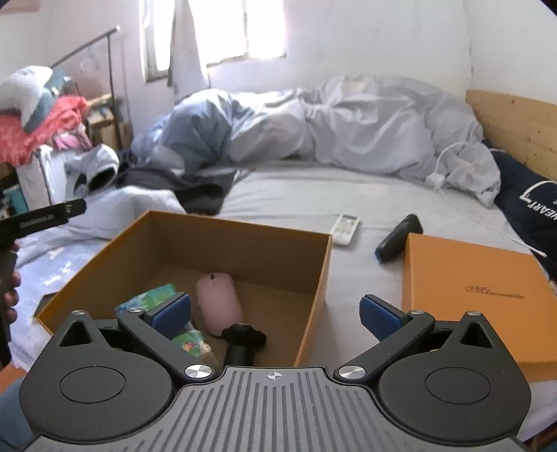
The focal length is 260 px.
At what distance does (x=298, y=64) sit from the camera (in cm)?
115.3

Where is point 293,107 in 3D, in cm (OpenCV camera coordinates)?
(6.3, -50.1, 93.8)

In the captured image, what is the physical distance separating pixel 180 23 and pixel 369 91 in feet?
3.501

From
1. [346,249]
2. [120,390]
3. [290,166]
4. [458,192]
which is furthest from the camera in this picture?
[290,166]

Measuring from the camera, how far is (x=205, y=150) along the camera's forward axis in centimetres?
90.5

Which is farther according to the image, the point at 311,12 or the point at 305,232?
the point at 311,12

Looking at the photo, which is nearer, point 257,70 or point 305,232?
point 305,232

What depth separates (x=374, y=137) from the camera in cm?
81.0

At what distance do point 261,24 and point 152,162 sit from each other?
1042mm

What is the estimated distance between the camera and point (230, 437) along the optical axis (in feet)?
0.121

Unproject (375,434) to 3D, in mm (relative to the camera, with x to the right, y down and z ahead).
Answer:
(19, 37, 36)

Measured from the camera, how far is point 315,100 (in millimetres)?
1081

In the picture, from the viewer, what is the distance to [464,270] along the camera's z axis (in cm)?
31.4

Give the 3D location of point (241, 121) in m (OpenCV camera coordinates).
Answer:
(-0.140, -0.442, 0.947)

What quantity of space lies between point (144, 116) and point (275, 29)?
3.118 feet

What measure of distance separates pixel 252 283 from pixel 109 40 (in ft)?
5.422

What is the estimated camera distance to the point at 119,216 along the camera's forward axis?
53.8cm

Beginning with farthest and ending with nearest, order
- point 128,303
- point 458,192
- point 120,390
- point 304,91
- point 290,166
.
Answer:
point 304,91, point 290,166, point 458,192, point 128,303, point 120,390

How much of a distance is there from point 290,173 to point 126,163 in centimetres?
51.0

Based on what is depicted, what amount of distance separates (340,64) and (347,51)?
86mm

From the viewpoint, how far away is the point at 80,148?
1030 millimetres

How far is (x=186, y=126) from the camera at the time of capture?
0.808 m

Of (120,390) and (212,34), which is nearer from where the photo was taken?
(120,390)
